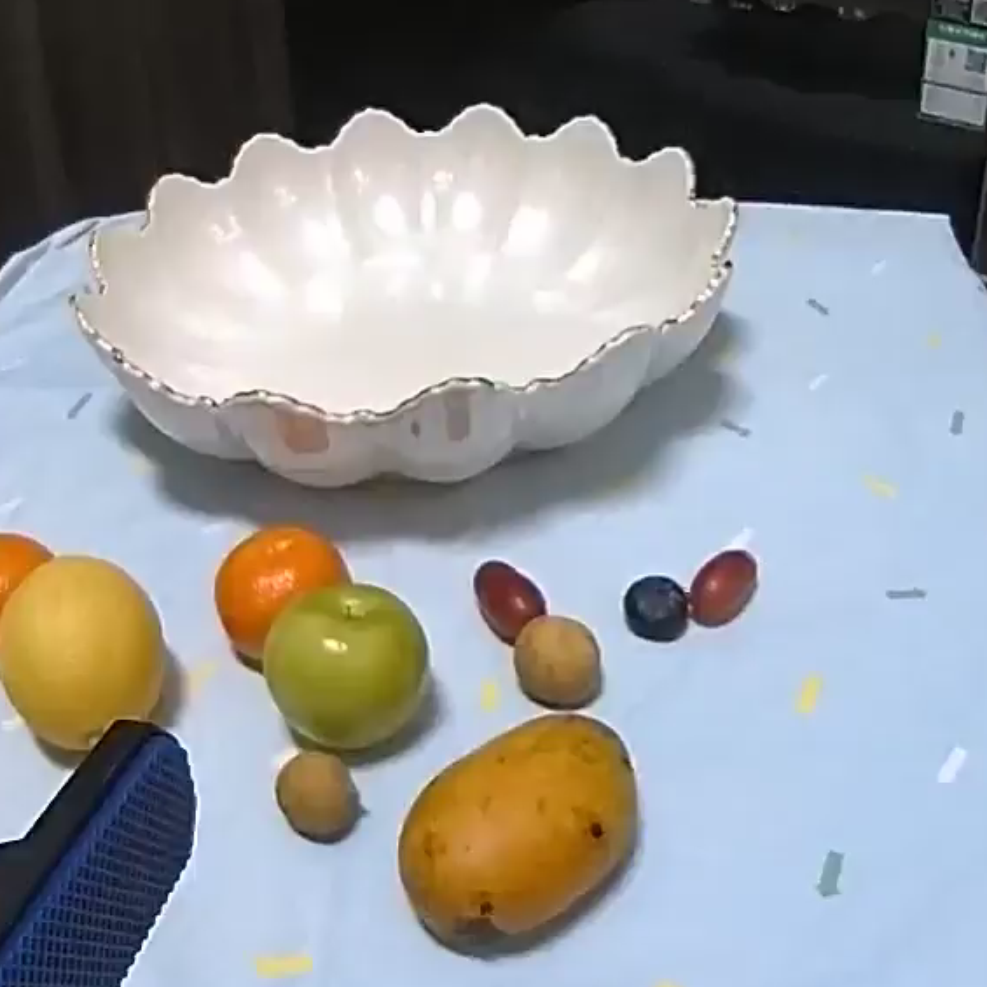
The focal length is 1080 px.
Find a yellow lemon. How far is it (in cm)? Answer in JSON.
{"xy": [77, 650], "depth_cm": 27.3}
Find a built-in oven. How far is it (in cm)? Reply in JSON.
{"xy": [645, 21], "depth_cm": 69.7}
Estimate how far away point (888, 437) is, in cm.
43.0
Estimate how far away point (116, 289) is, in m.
0.437
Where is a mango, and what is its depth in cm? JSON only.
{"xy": [517, 828], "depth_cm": 24.2}
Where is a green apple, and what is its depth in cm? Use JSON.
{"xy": [346, 666], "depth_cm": 28.3}
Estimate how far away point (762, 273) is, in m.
0.554
